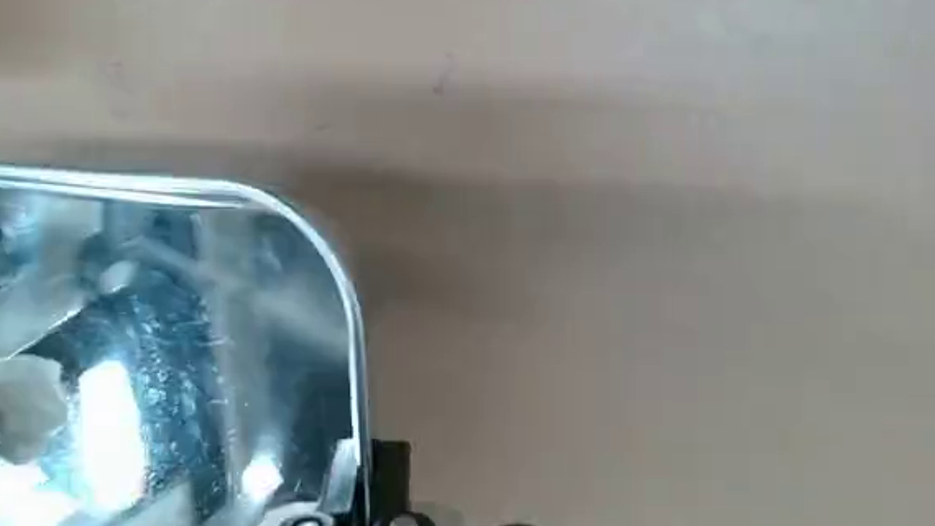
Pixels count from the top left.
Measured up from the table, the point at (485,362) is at 0 cm.
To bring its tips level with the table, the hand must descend 20 cm.
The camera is 33 cm above the table.
